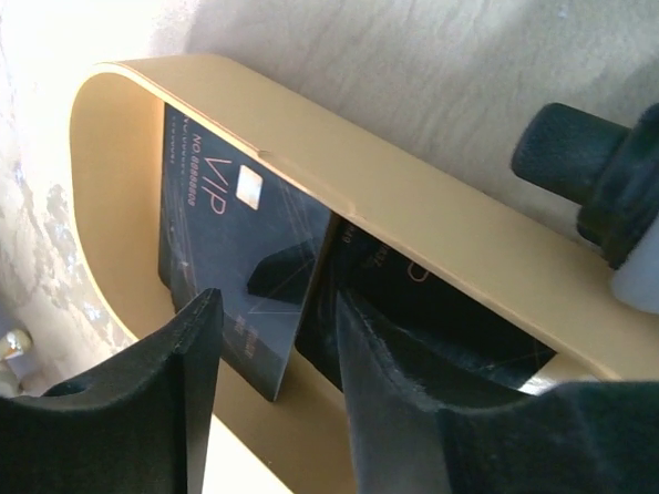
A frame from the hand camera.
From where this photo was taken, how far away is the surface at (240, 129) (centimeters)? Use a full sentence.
The surface at (240, 129) has a depth from the camera of 10.6 centimeters.
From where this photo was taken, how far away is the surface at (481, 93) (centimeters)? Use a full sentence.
The surface at (481, 93) has a depth from the camera of 11.4 centimeters.
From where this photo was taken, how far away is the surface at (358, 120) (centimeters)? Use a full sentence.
The surface at (358, 120) has a depth from the camera of 13.6 centimeters.
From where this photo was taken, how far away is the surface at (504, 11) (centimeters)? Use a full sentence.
The surface at (504, 11) has a depth from the camera of 10.6 centimeters.
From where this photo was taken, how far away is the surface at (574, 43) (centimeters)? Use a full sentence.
The surface at (574, 43) has a depth from the camera of 10.1 centimeters.
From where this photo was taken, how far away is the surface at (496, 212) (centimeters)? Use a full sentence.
The surface at (496, 212) has a depth from the camera of 10.7 centimeters.
